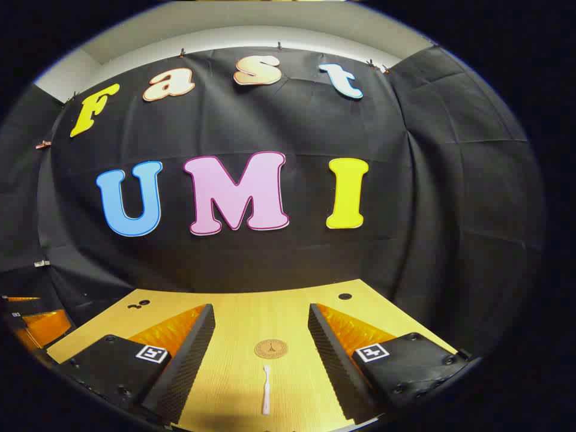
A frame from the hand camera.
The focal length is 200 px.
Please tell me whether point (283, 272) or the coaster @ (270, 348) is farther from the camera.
Point (283, 272), it's more distant.
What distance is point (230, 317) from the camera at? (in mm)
About 530 mm from the camera.
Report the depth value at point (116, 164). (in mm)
I'd estimate 490 mm.
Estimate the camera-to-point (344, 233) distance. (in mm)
The camera is 754 mm from point (344, 233).
